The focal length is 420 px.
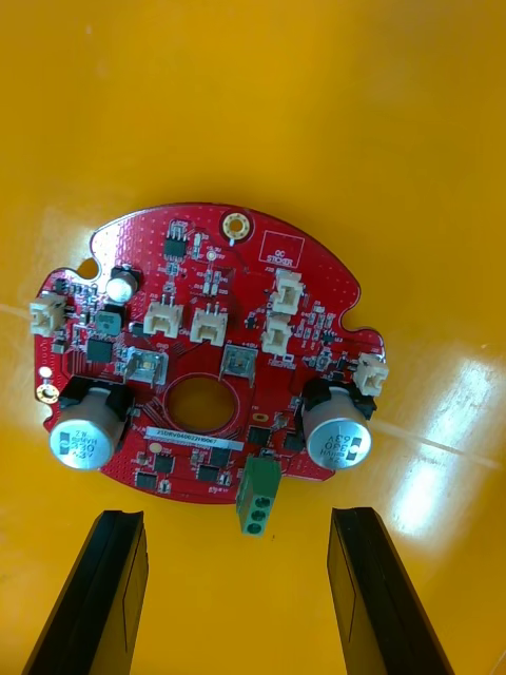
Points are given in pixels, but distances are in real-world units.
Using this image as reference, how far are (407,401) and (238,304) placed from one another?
0.205 ft

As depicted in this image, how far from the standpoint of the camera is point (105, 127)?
4.07 inches

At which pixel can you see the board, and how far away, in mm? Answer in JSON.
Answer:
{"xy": [210, 349], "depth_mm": 107}

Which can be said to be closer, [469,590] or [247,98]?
[247,98]

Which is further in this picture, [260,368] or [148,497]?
[148,497]

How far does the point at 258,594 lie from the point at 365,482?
0.056m

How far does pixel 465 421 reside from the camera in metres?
0.127

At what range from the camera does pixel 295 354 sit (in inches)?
4.21

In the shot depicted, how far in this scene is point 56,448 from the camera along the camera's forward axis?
0.330 feet

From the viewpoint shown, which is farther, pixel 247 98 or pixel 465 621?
pixel 465 621

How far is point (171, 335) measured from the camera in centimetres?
9.8

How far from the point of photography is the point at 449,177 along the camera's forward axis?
10.8 cm

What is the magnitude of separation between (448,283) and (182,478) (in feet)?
0.315

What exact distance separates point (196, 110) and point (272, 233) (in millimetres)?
38

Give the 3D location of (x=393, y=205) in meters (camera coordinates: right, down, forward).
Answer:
(0.040, -0.032, 0.109)

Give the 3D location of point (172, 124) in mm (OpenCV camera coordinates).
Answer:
(-18, -51, 103)

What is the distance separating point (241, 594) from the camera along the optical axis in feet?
0.470

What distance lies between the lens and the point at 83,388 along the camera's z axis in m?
0.108
